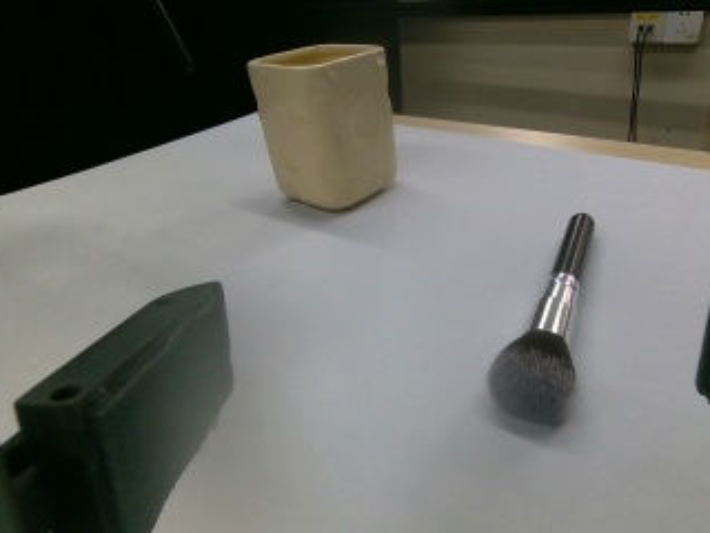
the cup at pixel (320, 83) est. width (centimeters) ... 9.6
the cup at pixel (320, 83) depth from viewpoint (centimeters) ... 31.8
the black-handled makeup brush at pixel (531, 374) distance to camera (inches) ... 7.3
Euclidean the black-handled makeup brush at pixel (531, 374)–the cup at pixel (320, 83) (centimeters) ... 23.6
